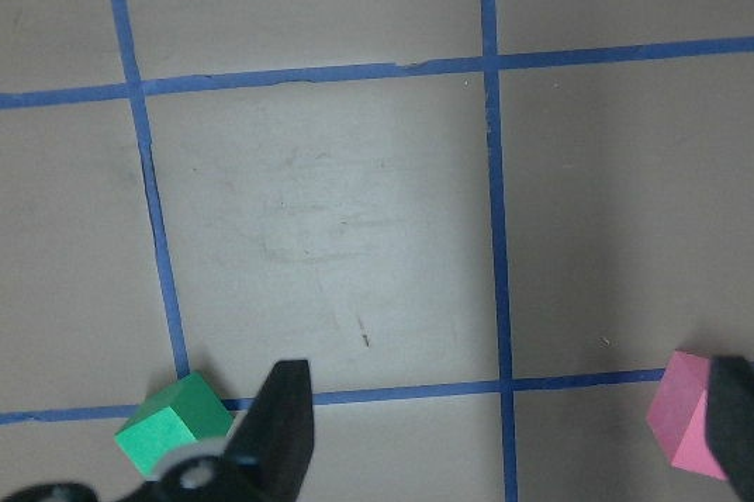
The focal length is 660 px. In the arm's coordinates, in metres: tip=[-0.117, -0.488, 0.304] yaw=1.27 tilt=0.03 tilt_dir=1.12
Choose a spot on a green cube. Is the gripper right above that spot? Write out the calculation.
Green cube: at (186, 414)
Spot straight below the gripper: (473, 176)
Offset right in the picture ≈ -0.199 m
Offset up in the picture ≈ -0.154 m
Picture right, in the arm's axes = (cos(yaw), sin(yaw)) = (cos(1.27), sin(1.27)) = (0.296, 0.955)
Picture up, in the arm's axes = (-sin(yaw), cos(yaw)) = (-0.955, 0.296)
Move = offset right × picture right + offset up × picture up = -0.199 × (0.296, 0.955) + (-0.154) × (-0.955, 0.296) = (0.088, -0.236) m
Target = tip + move = (-0.117, -0.488) + (0.088, -0.236) = (-0.029, -0.724) m
Distance to move = √(0.088² + (-0.236)²) = 0.252 m
Lined up (within 0.02 m)? 0.252 ≥ 0.02, so no
